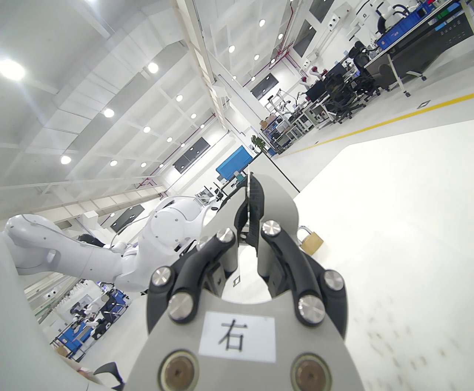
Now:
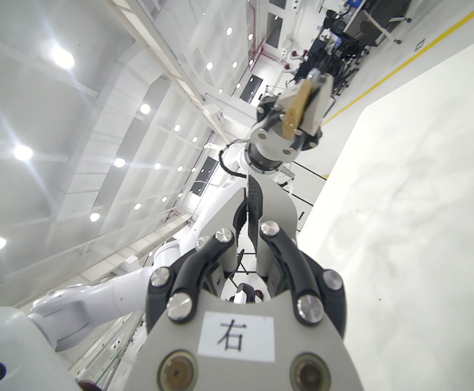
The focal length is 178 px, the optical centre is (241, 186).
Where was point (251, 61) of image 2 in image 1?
[273, 60]
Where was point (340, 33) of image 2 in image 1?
[361, 66]
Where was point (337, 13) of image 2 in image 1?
[365, 47]
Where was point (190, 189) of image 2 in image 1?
[173, 163]
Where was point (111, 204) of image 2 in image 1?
[87, 152]
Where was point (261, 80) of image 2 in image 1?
[276, 81]
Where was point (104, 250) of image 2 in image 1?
[65, 197]
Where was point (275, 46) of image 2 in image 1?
[300, 55]
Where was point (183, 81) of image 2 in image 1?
[201, 54]
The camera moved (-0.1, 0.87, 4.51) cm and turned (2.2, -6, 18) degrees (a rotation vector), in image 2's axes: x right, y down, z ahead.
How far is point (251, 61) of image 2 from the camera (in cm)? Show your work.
Same point in image 1: (273, 60)
Lens distortion: small
Corrected for the turn = (273, 60) rotated by (-2.2, 6, -18) degrees = (252, 62)
Disparity in x = 252 − 251 = 1 px, too small to triangulate
Depth ≈ 586.9 cm
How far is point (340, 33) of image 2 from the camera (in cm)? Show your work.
Same point in image 1: (361, 66)
Lens distortion: too large to triangulate
Depth ≈ 305.1 cm
